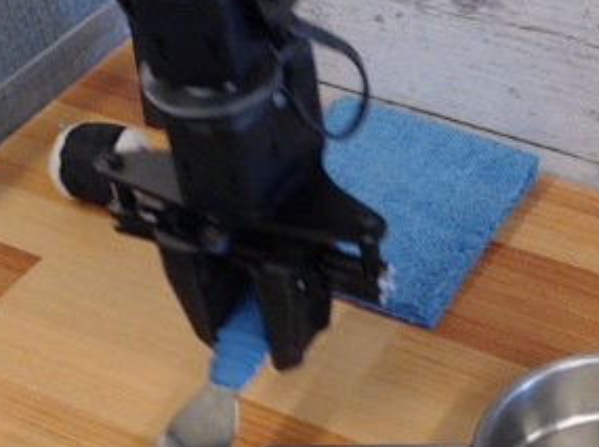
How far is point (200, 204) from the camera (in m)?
0.398
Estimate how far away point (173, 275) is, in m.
0.424
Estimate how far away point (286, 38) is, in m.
0.384
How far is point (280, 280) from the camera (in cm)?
40.2
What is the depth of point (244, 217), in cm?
39.3
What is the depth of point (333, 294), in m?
0.435
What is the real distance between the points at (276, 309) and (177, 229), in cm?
4.1
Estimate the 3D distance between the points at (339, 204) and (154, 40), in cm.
7.6
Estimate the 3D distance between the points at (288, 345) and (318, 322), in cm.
2.3
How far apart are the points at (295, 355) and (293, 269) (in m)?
0.041
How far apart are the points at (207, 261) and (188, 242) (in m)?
0.013
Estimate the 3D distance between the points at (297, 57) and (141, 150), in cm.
6.8
